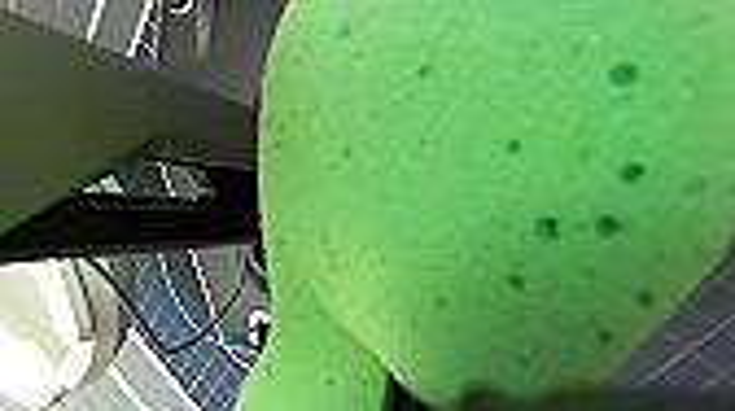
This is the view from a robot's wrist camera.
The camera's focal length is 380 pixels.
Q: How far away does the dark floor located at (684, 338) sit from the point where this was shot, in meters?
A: Roughly 0.559 meters.
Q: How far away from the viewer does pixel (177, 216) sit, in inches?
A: About 6.9 inches from the camera.
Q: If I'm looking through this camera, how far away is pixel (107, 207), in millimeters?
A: Its depth is about 146 millimeters.
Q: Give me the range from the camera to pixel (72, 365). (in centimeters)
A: The camera is 52.1 centimeters from pixel (72, 365).
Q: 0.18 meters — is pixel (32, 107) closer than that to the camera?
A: Yes.
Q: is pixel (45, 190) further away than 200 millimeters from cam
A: No.
